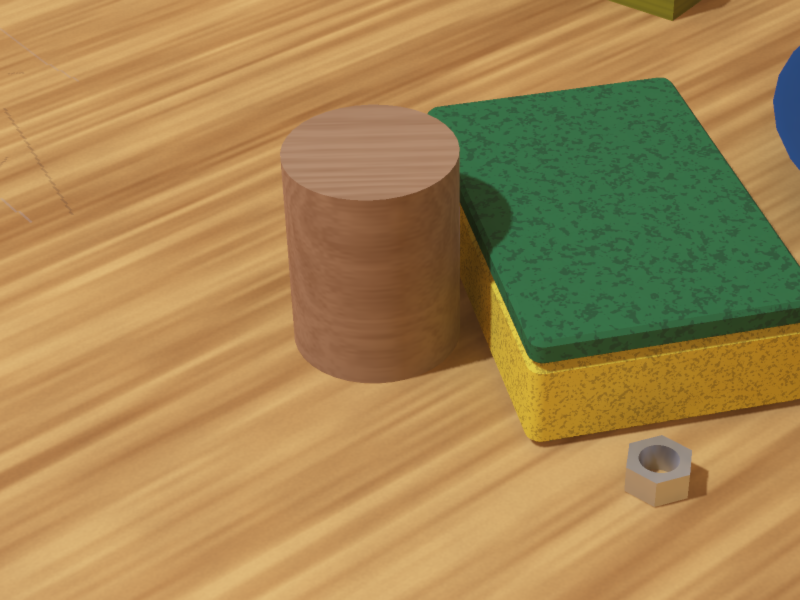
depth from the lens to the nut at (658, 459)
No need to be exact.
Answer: 35 cm
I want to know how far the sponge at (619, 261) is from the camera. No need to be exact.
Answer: 36 cm
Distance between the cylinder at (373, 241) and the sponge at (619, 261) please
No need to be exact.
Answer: 5 cm
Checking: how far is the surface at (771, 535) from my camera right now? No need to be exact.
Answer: 34 cm
